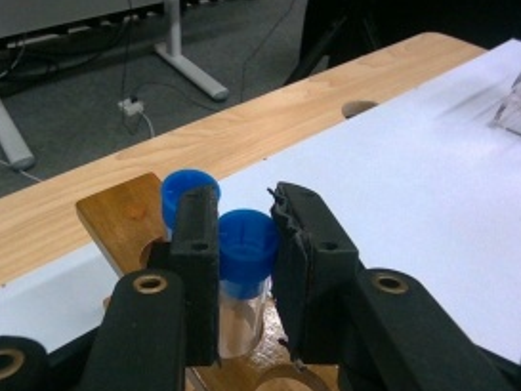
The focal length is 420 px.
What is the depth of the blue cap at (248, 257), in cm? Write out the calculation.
Physical size ≈ 2.0 cm
Endpoints: (248, 210), (248, 298)
Size in the image = 298 − 210 = 88 px
Distance from the camera = focal length × physical size ÷ size in the image = 420 × 2.0 ÷ 88 = 9.5 cm
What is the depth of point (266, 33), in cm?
201.8
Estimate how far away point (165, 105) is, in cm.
153.7
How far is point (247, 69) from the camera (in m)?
1.75
